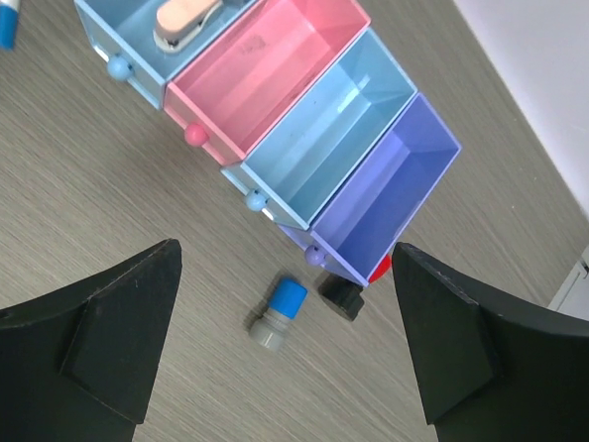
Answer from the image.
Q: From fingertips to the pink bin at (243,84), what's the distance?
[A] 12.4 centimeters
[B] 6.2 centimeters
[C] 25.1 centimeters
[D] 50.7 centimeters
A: C
